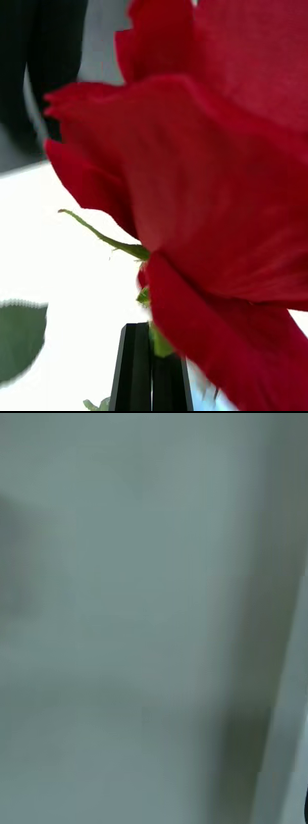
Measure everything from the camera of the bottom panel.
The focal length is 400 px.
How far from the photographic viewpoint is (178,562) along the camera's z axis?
0.607 feet

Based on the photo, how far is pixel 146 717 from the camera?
0.728 feet

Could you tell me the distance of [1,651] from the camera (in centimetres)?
20.3

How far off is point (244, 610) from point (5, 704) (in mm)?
135

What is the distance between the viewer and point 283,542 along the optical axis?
18.3cm

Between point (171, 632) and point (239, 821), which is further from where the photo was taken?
point (239, 821)

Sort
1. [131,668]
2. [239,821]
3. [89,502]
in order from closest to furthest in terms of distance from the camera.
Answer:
[89,502] < [131,668] < [239,821]

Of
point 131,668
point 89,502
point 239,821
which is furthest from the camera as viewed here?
point 239,821

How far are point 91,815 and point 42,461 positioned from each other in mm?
206

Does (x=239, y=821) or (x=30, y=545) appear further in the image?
(x=239, y=821)

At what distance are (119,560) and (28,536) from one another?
4.3 centimetres

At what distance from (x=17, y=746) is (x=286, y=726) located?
0.148 meters

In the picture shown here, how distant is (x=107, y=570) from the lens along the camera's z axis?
0.186m

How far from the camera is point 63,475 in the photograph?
0.545ft

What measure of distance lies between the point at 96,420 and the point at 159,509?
0.150 ft

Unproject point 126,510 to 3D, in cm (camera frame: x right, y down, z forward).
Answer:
(-1.2, -4.8, 17.4)

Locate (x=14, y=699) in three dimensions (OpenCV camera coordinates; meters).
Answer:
(-0.075, 0.043, 0.215)

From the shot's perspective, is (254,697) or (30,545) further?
(254,697)

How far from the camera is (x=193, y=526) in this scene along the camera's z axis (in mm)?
178

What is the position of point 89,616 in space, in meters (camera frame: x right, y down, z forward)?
(-0.032, -0.001, 0.195)

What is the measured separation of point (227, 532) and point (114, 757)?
0.139 meters

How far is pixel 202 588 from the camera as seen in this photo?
0.191 m

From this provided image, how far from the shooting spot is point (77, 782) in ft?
0.790
